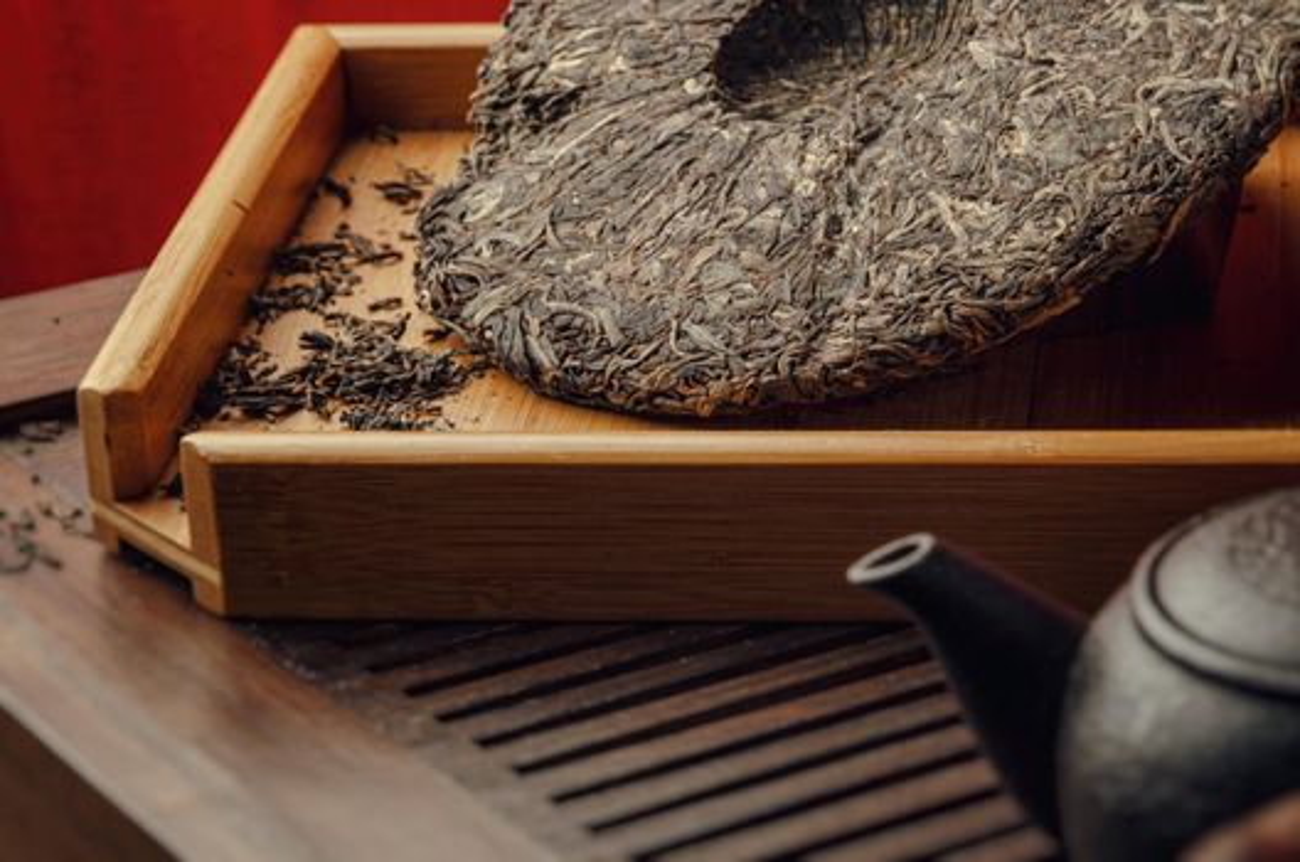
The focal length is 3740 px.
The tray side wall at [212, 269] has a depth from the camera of 845 millimetres.
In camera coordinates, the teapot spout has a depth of 655 millimetres.
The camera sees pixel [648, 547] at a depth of 763 millimetres.
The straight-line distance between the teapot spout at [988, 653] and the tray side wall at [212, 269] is 258 millimetres.
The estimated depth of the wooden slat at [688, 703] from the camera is 741 millimetres.
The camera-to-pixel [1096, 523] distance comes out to 751 millimetres.
